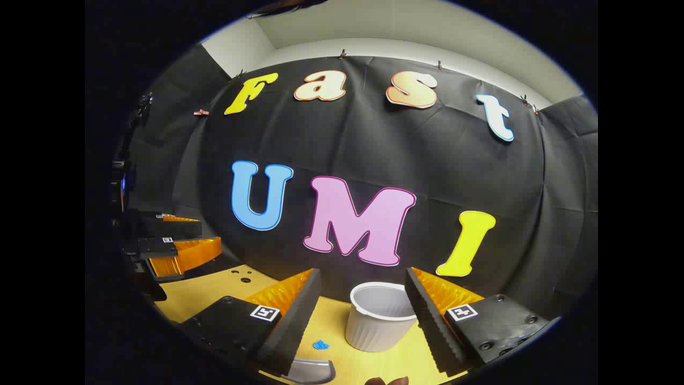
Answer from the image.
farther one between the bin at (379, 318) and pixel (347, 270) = Pixel (347, 270).
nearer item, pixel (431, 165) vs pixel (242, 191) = Pixel (431, 165).
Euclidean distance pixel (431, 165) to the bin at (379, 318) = 57 cm.
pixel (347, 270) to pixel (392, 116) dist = 72 cm.
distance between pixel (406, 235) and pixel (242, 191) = 78 cm.
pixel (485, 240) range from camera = 47 cm.
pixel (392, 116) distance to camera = 59 cm.
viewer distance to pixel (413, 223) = 56 cm.
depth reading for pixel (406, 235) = 57 cm.
